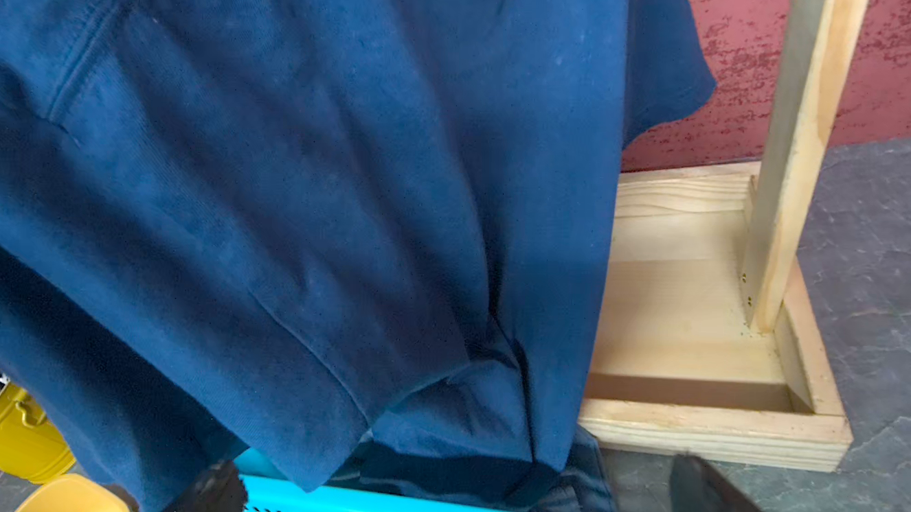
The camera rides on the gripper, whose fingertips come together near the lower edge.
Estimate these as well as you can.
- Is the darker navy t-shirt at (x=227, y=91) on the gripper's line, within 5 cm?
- no
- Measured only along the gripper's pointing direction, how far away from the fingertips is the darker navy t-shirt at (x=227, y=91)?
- 109 mm
